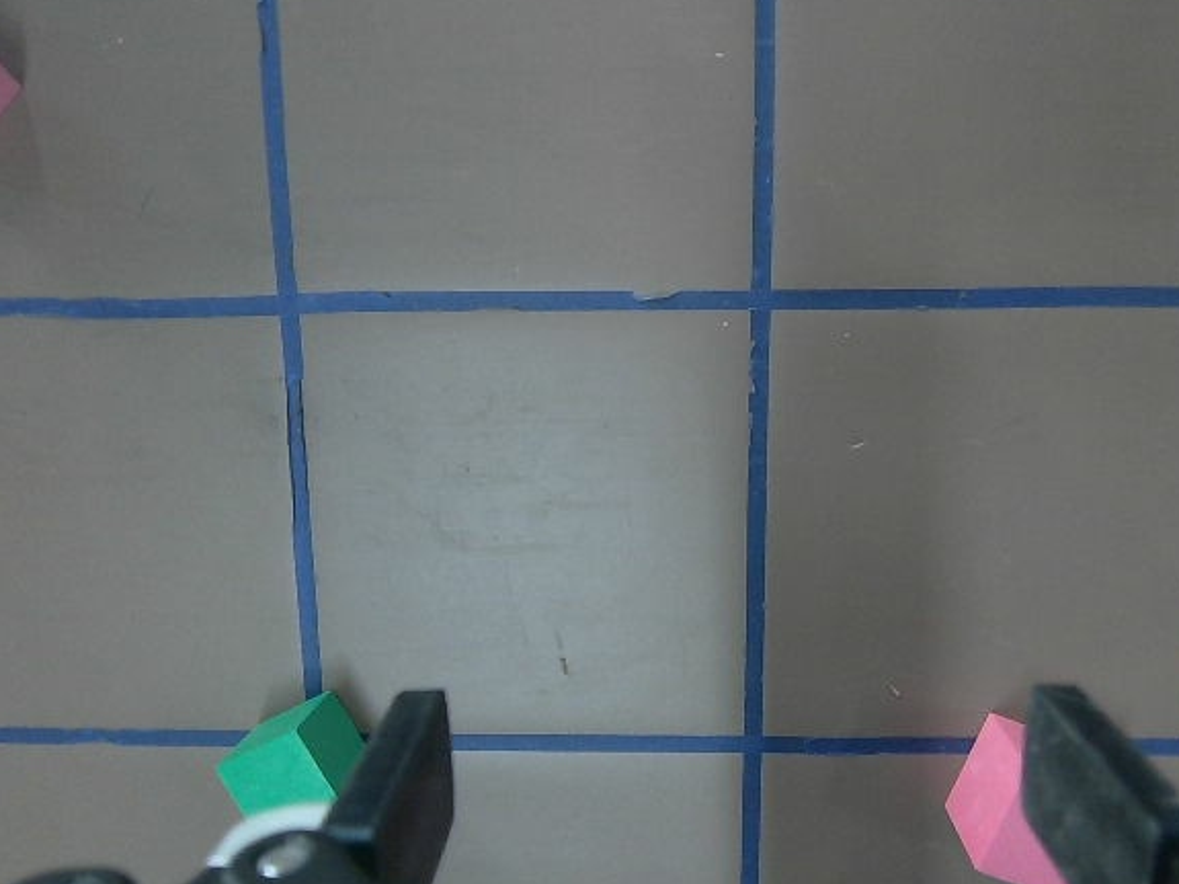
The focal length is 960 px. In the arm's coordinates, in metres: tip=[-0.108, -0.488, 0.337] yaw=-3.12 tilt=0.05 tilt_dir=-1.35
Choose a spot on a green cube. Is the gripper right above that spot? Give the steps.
Green cube: pixel (302, 755)
Where the gripper would land: (711, 449)
Gap right in the picture ≈ -0.203 m
Gap up in the picture ≈ -0.146 m
Picture right, in the arm's axes = (cos(yaw), sin(yaw)) = (cos(-3.12), sin(-3.12)) = (-1.000, -0.022)
Picture up, in the arm's axes = (-sin(yaw), cos(yaw)) = (0.022, -1.000)
Move = gap right × picture right + gap up × picture up = -0.203 × (-1.000, -0.022) + (-0.146) × (0.022, -1.000) = (0.200, 0.150) m
Goal = tip + move = (-0.108, -0.488) + (0.200, 0.150) = (0.092, -0.338) m
Distance to move = √(0.200² + 0.150²) = 0.250 m
Lined up (within 0.02 m)? 0.250 ≥ 0.02, so no
